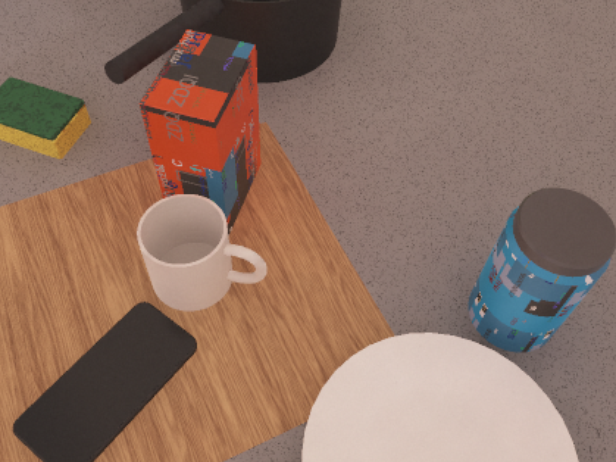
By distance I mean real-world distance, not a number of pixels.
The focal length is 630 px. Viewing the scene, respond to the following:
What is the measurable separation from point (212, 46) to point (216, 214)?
147mm

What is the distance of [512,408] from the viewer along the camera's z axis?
535 millimetres

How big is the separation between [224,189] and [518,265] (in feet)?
0.863

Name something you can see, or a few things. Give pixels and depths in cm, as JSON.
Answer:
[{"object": "box", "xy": [206, 121], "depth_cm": 50.4}, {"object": "jar", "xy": [541, 268], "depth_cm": 47.1}, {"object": "sponge", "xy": [34, 118], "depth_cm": 66.9}]

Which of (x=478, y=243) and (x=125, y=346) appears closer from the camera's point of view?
(x=125, y=346)

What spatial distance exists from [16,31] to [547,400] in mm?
743

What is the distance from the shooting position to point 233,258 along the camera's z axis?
24.50 inches

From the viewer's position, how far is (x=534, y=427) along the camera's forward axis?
0.525 metres

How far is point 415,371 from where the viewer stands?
55.2 centimetres

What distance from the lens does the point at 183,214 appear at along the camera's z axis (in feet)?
1.922

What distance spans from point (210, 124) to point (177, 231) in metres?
0.140

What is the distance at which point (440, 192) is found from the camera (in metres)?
0.679

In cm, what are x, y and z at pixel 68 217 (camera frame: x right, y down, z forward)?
(-24.2, -1.4, 64.3)

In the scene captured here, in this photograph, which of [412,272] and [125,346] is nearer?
[125,346]

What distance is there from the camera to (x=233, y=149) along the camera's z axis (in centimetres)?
57.1

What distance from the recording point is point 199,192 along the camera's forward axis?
587mm

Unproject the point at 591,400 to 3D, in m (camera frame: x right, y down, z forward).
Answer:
(0.249, 0.149, 0.553)
